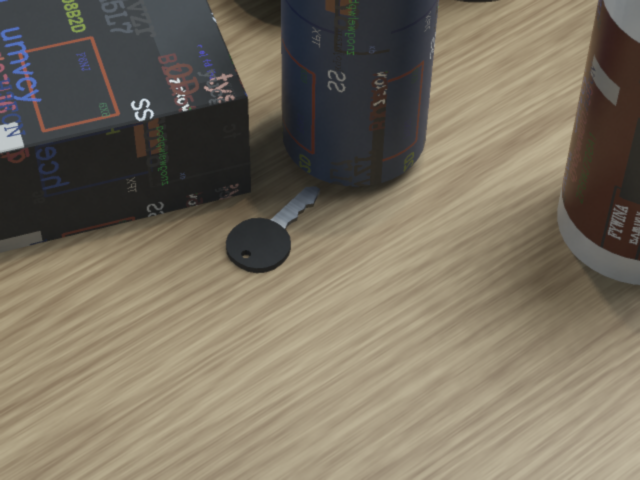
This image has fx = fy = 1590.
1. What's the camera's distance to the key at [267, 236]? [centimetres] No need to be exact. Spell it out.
sixty-four centimetres
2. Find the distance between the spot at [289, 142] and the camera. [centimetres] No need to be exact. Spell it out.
sixty-six centimetres
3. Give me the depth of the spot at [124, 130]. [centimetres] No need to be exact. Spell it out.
sixty centimetres
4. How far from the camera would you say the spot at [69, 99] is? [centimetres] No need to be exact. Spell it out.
sixty-one centimetres
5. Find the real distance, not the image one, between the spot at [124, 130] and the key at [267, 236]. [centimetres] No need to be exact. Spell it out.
seven centimetres
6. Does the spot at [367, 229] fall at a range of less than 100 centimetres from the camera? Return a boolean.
true
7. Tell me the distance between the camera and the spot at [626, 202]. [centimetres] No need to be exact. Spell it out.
sixty centimetres
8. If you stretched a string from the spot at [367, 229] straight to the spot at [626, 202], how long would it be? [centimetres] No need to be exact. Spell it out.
eleven centimetres
